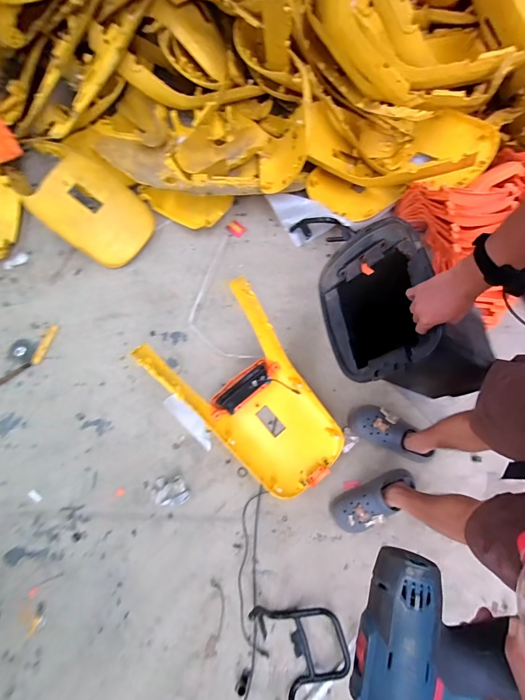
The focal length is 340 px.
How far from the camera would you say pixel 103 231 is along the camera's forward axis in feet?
3.876

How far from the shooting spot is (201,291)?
1.229m

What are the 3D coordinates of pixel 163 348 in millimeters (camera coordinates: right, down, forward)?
(-337, -4, 1167)

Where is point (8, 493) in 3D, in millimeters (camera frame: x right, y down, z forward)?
(-797, 452, 1070)

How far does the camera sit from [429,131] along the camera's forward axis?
1191 millimetres

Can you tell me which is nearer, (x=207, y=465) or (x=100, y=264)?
(x=207, y=465)

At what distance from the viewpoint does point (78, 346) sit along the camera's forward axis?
1190mm

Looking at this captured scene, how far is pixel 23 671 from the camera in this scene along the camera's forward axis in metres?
0.947

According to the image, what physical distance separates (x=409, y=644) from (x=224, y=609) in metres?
0.921

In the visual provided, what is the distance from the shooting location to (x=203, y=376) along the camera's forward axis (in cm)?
115.4

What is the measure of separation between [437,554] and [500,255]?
96.5cm

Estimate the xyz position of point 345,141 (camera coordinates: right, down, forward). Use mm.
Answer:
(315, -790, 1290)

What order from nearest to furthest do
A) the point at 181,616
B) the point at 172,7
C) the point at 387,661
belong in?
the point at 387,661 → the point at 181,616 → the point at 172,7

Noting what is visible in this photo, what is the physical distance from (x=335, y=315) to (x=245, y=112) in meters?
1.079

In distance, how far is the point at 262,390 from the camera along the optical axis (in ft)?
3.704

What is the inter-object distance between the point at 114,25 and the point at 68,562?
1.729 metres

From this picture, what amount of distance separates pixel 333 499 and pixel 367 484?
114mm

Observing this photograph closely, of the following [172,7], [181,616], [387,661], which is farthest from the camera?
[172,7]

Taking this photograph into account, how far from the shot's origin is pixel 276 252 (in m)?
1.270

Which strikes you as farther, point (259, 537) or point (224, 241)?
point (224, 241)

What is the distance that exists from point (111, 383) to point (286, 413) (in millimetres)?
603

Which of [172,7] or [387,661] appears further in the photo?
[172,7]

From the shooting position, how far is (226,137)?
1273 mm
